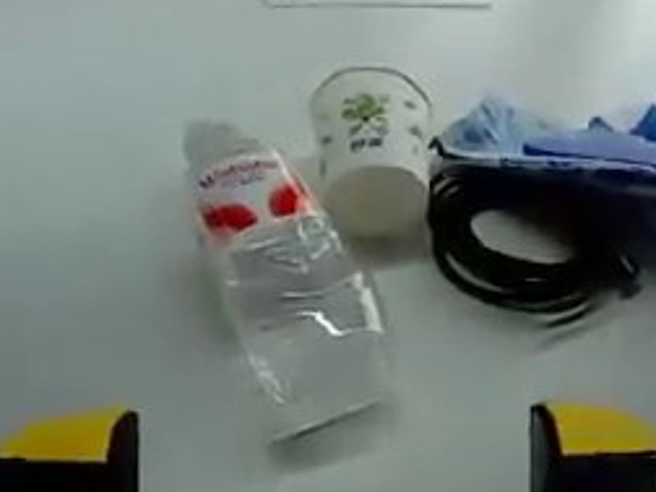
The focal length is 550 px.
Estimate the physical length of the white paper cup from the picture. A rough figure will do. Write numbers in words.
nine centimetres

need width of the white paper cup
A rough figure will do. Write numbers in words.
six centimetres

Say the depth of the white paper cup. A rough figure will do. Write numbers in words.
twenty-nine centimetres

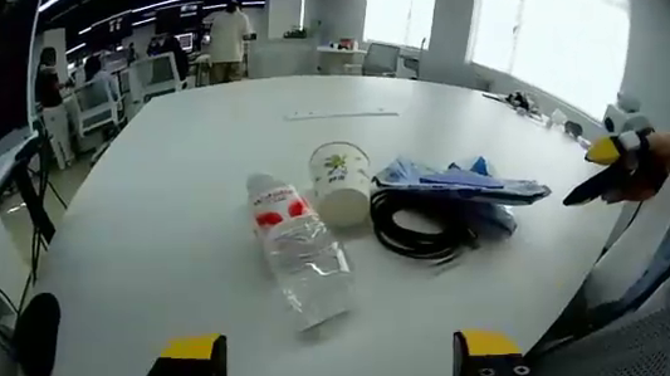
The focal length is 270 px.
Say the depth of the white paper cup. A rough figure will do. Write numbers in words.
twenty-seven centimetres

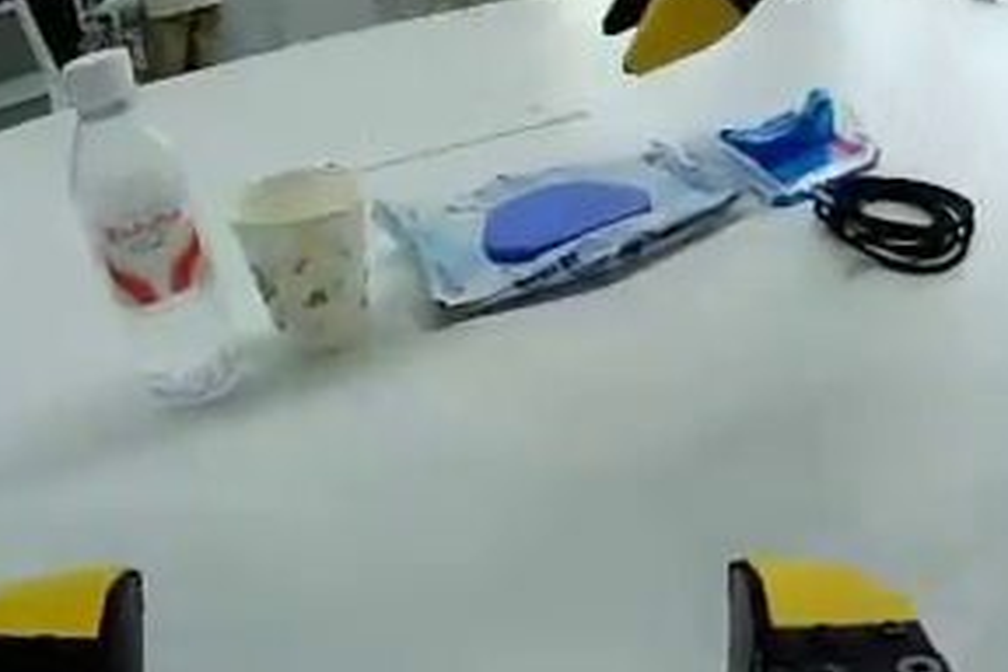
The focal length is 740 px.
Say the depth of the bottle. A rough figure will do. Write numbers in words.
thirty centimetres

